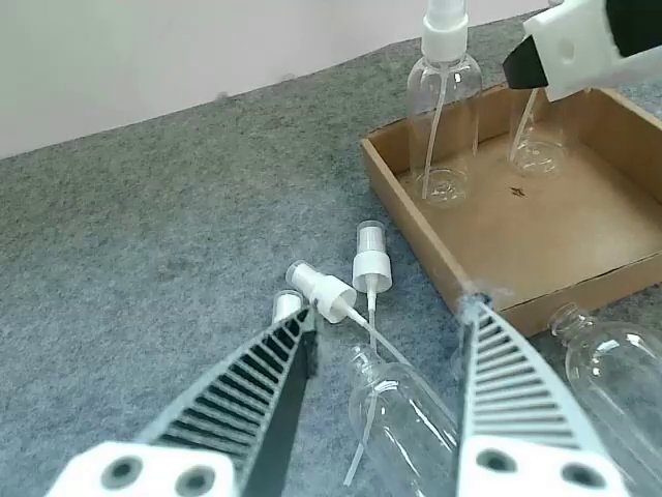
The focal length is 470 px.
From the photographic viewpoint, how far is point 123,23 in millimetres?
392

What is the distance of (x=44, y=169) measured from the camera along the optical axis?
428 mm

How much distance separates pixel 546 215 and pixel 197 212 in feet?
0.796

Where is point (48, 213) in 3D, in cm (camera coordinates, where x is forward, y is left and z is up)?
(38.6, 23.2, 2.8)

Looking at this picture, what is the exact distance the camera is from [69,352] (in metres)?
0.291

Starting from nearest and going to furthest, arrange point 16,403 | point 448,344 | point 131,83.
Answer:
point 448,344 < point 16,403 < point 131,83

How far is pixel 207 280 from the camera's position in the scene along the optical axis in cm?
30.8

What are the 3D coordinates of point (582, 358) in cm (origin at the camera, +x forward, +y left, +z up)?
(23.1, -12.4, -5.5)

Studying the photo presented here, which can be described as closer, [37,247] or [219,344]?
[219,344]

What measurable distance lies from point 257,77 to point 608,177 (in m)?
0.309

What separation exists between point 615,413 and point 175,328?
0.238m

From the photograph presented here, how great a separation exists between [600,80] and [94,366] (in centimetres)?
29.5

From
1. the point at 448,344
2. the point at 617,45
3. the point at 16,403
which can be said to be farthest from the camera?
the point at 16,403

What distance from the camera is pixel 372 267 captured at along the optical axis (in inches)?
10.43

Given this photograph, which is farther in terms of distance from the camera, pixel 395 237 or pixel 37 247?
pixel 37 247

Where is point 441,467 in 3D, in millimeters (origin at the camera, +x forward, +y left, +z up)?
(211, -50, -99)

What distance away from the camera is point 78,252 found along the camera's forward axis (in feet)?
1.146

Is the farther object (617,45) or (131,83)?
(131,83)

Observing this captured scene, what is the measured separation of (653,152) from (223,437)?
0.292 meters

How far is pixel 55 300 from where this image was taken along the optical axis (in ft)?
1.056

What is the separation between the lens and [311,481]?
0.217m

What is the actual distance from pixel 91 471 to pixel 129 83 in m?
0.425

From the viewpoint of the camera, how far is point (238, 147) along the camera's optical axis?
1.298 feet
